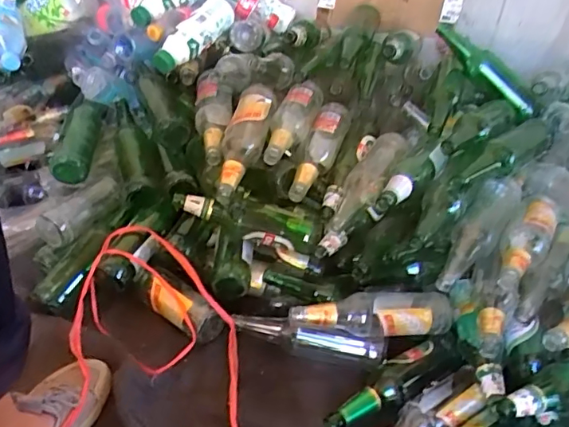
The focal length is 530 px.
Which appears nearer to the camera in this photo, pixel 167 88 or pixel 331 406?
pixel 331 406

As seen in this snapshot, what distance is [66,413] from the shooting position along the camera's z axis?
706mm

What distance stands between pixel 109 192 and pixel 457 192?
619 millimetres

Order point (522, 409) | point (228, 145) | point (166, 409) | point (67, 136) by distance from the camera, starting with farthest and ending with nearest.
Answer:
point (67, 136), point (228, 145), point (166, 409), point (522, 409)

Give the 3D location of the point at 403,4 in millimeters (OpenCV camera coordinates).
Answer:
(279, -489, 1245)

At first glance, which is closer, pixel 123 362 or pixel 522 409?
pixel 522 409

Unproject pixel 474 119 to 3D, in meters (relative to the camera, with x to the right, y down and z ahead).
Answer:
(0.325, -0.161, 0.910)

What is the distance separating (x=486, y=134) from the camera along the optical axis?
3.078ft

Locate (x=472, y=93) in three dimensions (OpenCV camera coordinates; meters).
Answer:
(0.406, -0.258, 1.146)

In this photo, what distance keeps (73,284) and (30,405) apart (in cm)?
27.1

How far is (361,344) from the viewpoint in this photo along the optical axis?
0.881m

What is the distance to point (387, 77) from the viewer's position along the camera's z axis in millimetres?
1190

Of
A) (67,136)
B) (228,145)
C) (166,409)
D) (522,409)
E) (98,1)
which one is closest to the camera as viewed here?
(522,409)

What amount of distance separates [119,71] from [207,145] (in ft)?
1.320

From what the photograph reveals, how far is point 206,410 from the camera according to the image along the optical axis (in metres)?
0.782

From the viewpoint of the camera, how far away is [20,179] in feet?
3.644

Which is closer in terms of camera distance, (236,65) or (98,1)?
(236,65)

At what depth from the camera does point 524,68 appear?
1310mm

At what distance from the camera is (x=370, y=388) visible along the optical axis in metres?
0.792

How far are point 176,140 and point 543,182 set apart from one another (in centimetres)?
68.1

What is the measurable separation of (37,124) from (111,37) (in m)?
0.244

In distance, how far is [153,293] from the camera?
92.2cm

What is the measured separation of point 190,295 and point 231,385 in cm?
18.3
